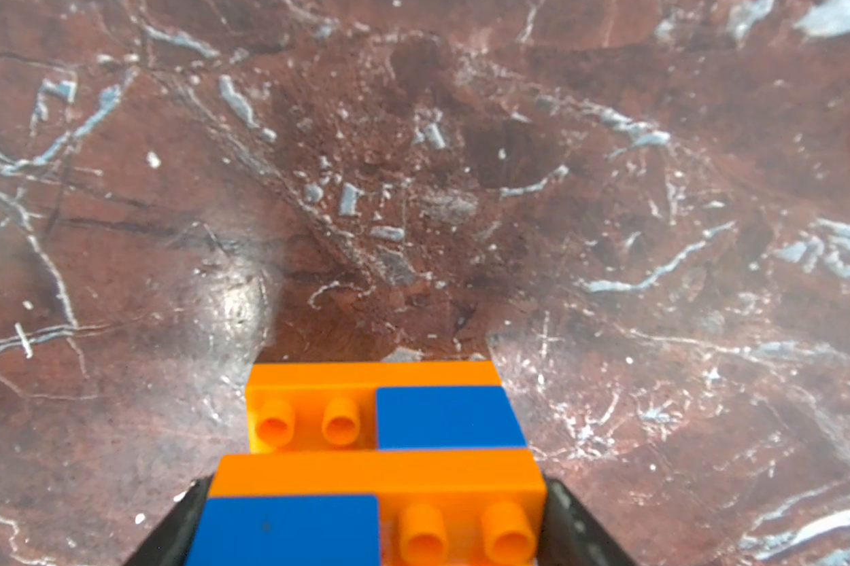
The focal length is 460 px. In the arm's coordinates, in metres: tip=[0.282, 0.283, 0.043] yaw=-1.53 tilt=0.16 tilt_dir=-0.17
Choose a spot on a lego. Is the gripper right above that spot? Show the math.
Lego: pixel (461, 503)
Going straight down, the gripper lands at: (378, 501)
Offset right in the image ≈ 0.014 m
Offset up in the image ≈ 0.010 m
Image right, in the arm's axes = (cos(yaw), sin(yaw)) = (cos(-1.53), sin(-1.53)) = (0.041, -0.999)
Image up, in the arm's axes = (-sin(yaw), cos(yaw)) = (0.999, 0.041)
Move = offset right × image right + offset up × image up = 0.014 × (0.041, -0.999) + 0.010 × (0.999, 0.041) = (0.011, -0.014) m
Goal = tip + move = (0.282, 0.283) + (0.011, -0.014) = (0.293, 0.269) m
Length of the move = √(0.011² + (-0.014)²) = 0.018 m
Lined up (within 0.02 m)? 0.018 < 0.02, so yes
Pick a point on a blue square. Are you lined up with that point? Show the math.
Blue square: pixel (284, 554)
Going straight down, the gripper lands at: (378, 501)
Offset right in the image ≈ -0.015 m
Offset up in the image ≈ 0.013 m (as if seen from straight overhead; perspective puts the point's pixel below the landing spot)
Image right, in the arm's axes = (cos(yaw), sin(yaw)) = (cos(-1.53), sin(-1.53)) = (0.041, -0.999)
Image up, in the arm's axes = (-sin(yaw), cos(yaw)) = (0.999, 0.041)
Move = offset right × image right + offset up × image up = -0.015 × (0.041, -0.999) + 0.013 × (0.999, 0.041) = (0.012, 0.016) m
Goal = tip + move = (0.282, 0.283) + (0.012, 0.016) = (0.294, 0.299) m
Length of the move = √(0.012² + 0.016²) = 0.02000 m
Lined up (within 0.02 m)? 0.02000 ≥ 0.02, so no
